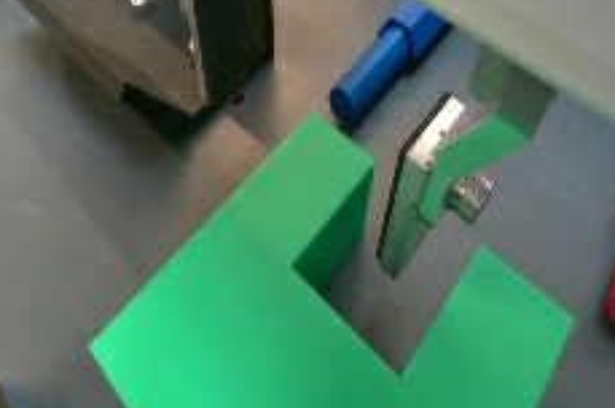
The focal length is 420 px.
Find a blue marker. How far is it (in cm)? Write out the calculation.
Location: (412, 28)
Opposite edges: (369, 51), (397, 76)
Size in the image = √((397 − 369)² + (76 − 51)²) = 38 px
Real size ≈ 1.7 cm
Distance = focal length × real size / size in the image = 420 × 1.7 / 38 = 18.8 cm
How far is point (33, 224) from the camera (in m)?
0.18
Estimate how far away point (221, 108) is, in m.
0.21
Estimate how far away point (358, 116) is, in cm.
20.1
